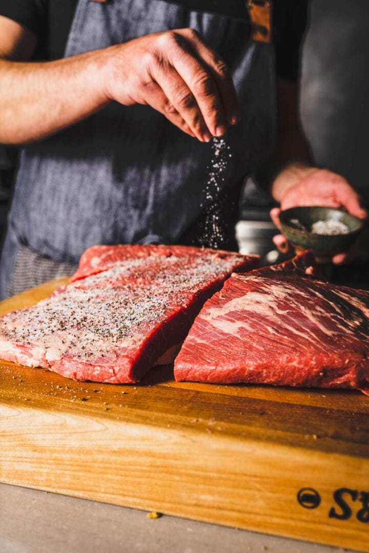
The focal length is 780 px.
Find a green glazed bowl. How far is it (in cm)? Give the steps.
Location: (319, 239)
Edge pixels: (280, 224), (357, 234)
Span in the image = √((357 - 280)² + (234 - 224)²) = 78 px
Actual span ≈ 10.0 cm
Depth = focal length · actual span / span in the image = 780 · 10.0 / 78 = 100.0 cm
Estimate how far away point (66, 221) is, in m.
1.06
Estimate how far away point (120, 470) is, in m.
0.72
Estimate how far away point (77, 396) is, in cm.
75.8
